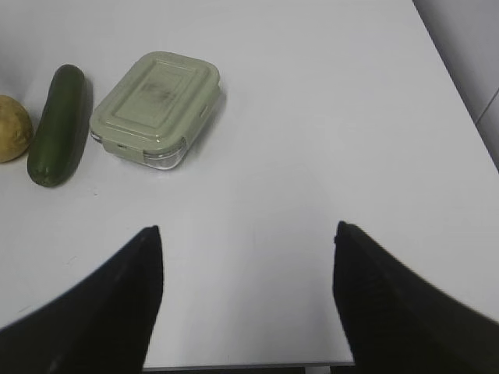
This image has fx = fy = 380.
(1) Quick check: fingertips to the cucumber, along the approach axis, how far?
A) 0.193 meters
B) 0.418 meters
C) 0.284 meters
D) 0.615 meters
Solution: C) 0.284 meters
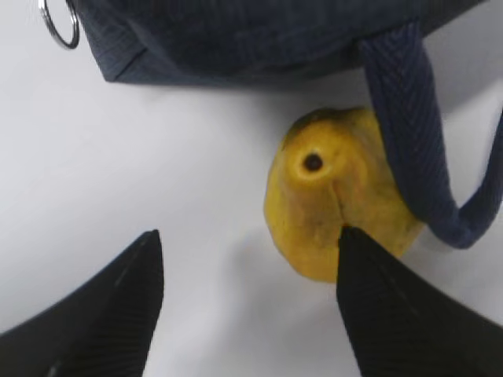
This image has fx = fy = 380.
(2) Quick check: fingertips to the bag strap near 398,72, along the approach axis, how far?
Solution: 0.006 meters
